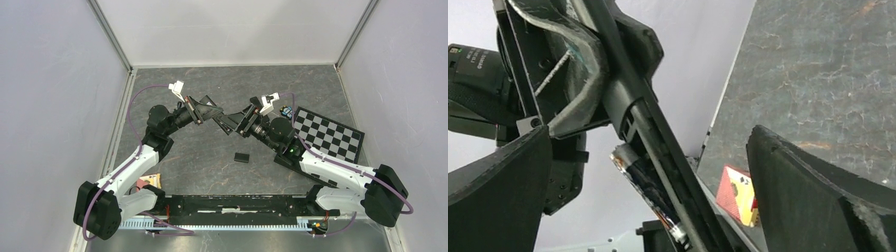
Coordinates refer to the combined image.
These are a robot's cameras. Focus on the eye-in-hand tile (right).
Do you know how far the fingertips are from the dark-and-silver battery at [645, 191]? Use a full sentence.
The gap from the gripper tips to the dark-and-silver battery at [645, 191] is around 0.9 inches.
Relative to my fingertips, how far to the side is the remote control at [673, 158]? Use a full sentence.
Seen from the wrist camera, the remote control at [673, 158] is offset from the fingertips by 0.3 inches to the right.
